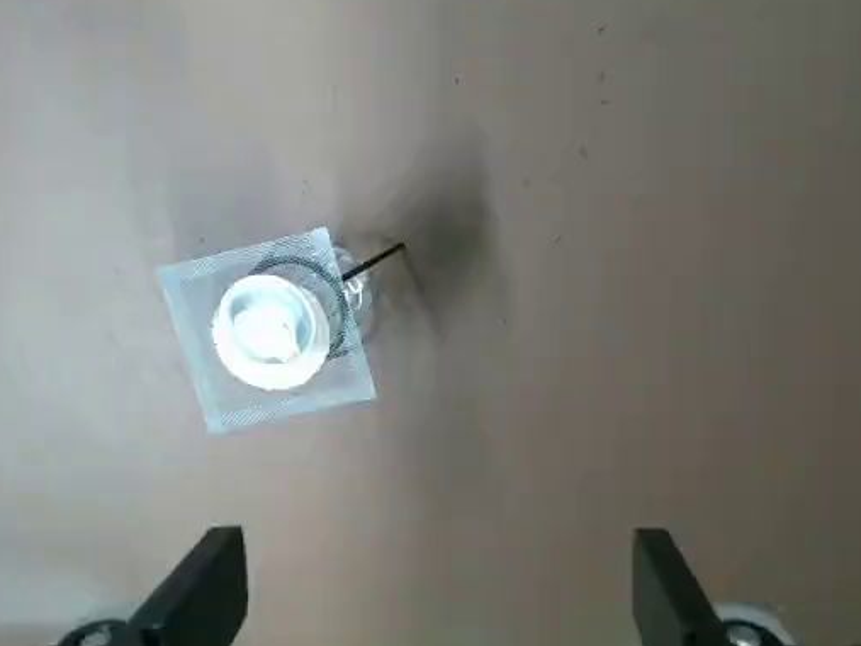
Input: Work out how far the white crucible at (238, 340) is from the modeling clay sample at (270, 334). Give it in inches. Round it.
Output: Measured in 3D, the distance from the white crucible to the modeling clay sample is 1 inch.
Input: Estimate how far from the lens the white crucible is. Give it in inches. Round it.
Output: Measured from the camera, the white crucible is 18 inches away.
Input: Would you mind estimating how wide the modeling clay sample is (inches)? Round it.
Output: To fit around the modeling clay sample, the fingers should spread 3 inches.
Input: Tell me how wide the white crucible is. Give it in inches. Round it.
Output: To fit around the white crucible, the fingers should spread 3 inches.
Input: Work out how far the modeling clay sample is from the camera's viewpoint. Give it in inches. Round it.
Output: The modeling clay sample appears at a camera distance of 18 inches.
